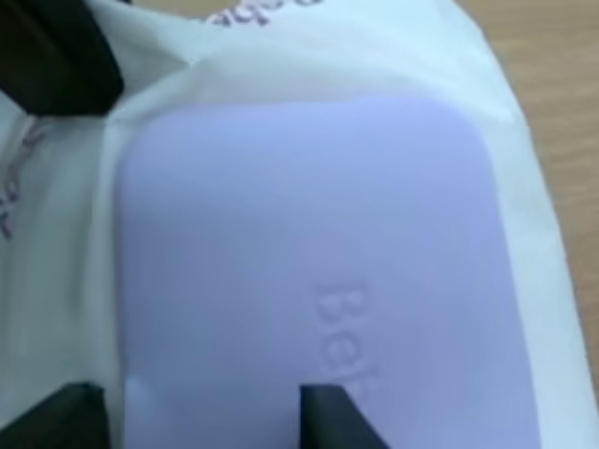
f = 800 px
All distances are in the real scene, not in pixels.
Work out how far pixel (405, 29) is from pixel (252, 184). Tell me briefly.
Roughly 34mm in a straight line.
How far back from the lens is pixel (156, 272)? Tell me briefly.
113mm from the camera.
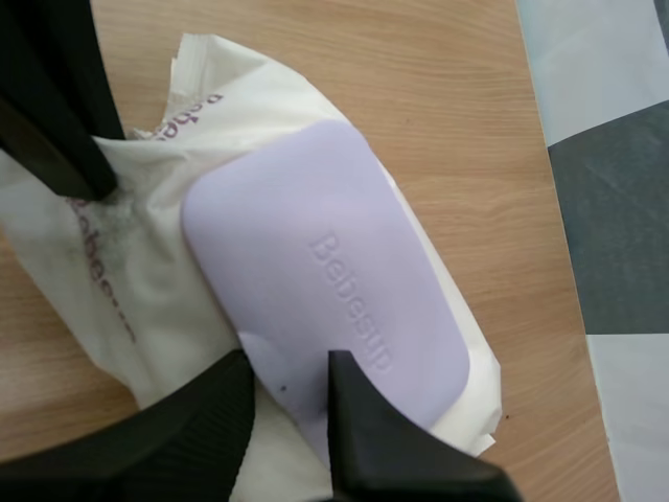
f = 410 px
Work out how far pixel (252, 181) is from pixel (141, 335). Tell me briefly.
Roughly 53mm in a straight line.
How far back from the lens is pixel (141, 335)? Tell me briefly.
113mm from the camera.
